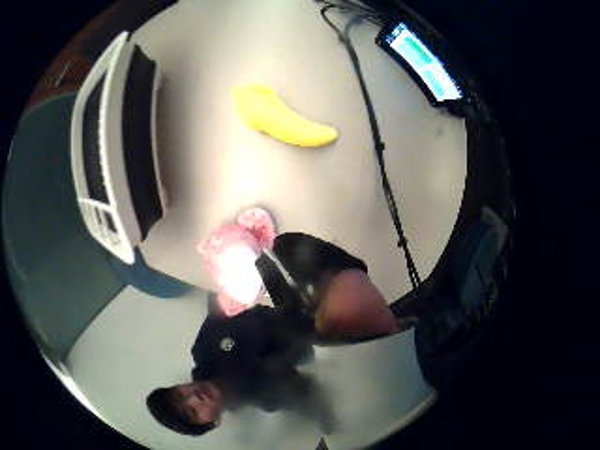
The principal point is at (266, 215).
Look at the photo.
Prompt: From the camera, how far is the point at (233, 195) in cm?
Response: Depth: 21.7 cm.

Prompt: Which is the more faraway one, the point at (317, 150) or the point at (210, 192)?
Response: The point at (210, 192) sits farther back.

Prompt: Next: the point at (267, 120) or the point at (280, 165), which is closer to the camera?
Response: That would be the point at (267, 120).

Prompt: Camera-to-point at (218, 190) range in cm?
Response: Looks like 21.9 cm.

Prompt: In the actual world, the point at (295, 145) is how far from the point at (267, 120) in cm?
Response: 4.5 cm

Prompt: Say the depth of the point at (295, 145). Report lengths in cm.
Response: Maybe 16.4 cm.

